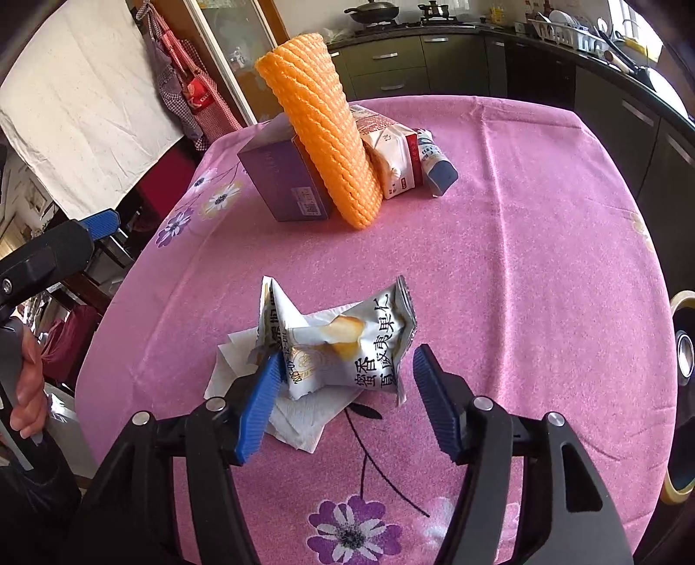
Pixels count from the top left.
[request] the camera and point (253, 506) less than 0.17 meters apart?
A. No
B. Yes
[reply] B.
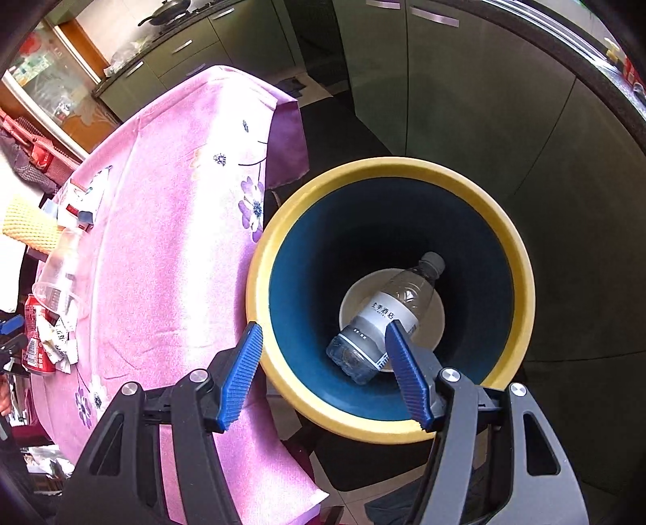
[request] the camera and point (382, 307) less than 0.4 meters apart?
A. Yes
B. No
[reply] A.
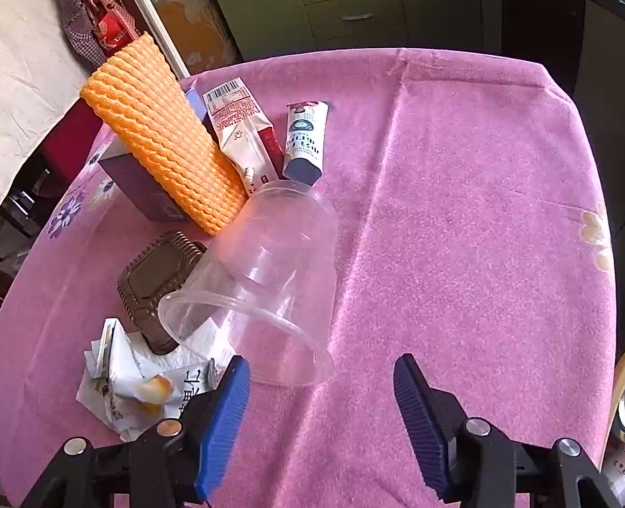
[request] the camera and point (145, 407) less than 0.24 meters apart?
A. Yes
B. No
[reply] A.
